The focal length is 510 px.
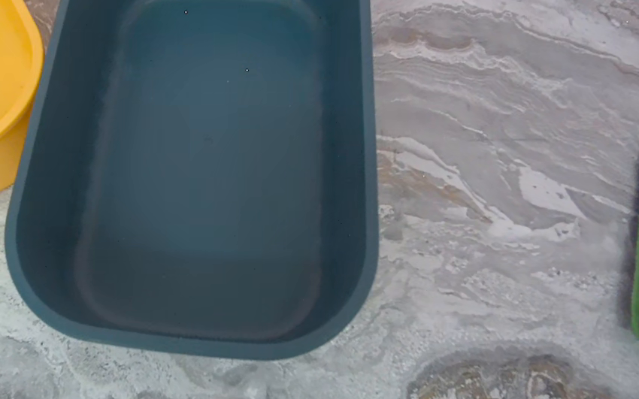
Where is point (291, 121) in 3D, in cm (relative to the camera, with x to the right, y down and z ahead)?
(-1.9, -4.4, 31.1)

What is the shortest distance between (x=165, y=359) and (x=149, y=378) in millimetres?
12

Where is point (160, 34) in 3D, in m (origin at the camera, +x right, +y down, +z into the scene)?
(-0.105, -0.103, 0.318)

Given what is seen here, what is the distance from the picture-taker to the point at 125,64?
307 millimetres

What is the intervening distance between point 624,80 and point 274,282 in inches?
9.64

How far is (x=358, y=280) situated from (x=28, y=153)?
6.17 inches

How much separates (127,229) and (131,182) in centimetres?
2.7

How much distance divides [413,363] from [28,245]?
19.6 cm

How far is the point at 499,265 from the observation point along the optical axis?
0.992 feet

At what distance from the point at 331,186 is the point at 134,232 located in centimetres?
11.3

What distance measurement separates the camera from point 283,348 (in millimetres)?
203

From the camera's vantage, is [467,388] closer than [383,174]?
Yes

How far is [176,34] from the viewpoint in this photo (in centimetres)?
32.0

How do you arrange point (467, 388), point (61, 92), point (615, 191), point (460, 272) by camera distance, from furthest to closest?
point (615, 191), point (460, 272), point (467, 388), point (61, 92)

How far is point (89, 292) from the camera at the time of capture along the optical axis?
255mm

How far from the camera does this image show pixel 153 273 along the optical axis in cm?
26.5

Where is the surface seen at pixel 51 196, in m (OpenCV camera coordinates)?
(-0.136, -0.001, 0.235)

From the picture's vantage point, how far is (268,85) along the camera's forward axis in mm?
317

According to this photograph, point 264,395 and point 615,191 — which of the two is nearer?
point 264,395

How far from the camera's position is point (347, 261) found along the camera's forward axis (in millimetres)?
244

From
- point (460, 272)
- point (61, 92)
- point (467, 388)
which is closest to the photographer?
point (61, 92)

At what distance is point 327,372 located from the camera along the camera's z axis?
267 millimetres

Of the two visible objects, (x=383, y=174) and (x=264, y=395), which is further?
(x=383, y=174)
